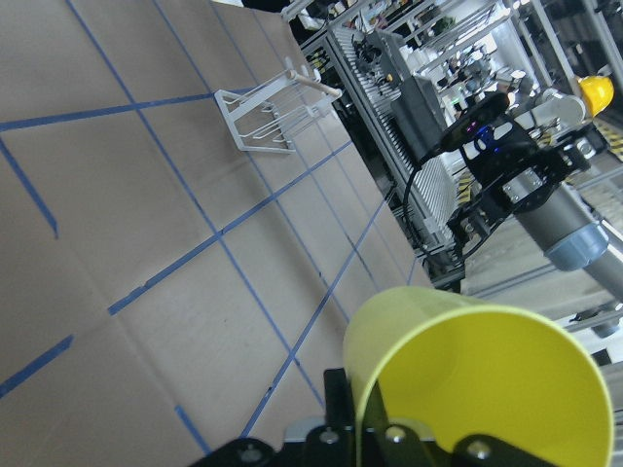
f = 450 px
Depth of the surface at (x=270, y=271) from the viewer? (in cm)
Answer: 86.3
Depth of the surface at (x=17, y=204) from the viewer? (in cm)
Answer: 51.5
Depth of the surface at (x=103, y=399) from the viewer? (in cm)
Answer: 49.7
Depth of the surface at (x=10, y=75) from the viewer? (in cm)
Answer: 57.9
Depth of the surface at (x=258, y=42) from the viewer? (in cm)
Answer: 130.4
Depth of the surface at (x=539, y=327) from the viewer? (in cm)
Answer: 14.7
